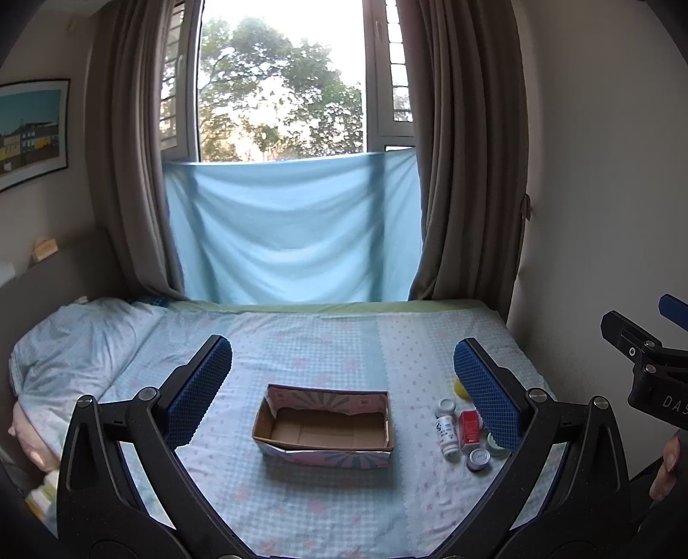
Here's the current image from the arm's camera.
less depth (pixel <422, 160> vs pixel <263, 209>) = pixel <422, 160>
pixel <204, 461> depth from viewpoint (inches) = 18.0
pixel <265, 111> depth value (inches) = 41.0
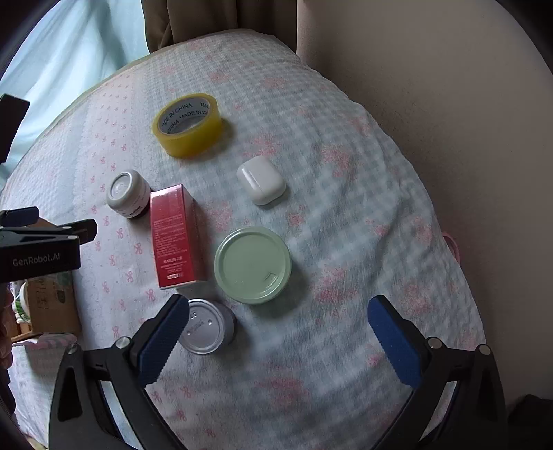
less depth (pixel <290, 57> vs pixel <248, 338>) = pixel <248, 338>
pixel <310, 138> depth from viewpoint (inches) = 10.1
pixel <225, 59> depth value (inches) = 12.6
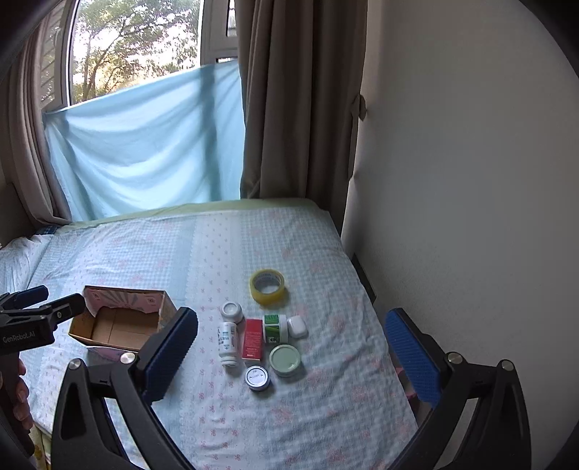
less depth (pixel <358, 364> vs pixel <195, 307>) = pixel <358, 364>
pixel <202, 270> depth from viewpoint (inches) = 25.5
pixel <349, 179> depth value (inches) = 35.8
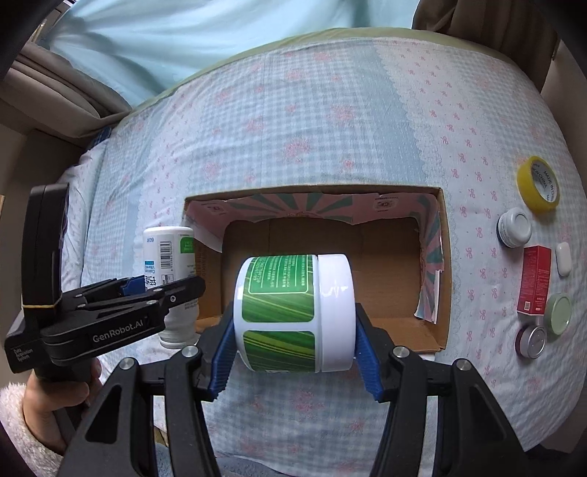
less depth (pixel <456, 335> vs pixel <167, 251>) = pixel <167, 251>
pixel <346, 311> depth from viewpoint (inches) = 3.7
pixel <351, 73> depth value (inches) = 12.9
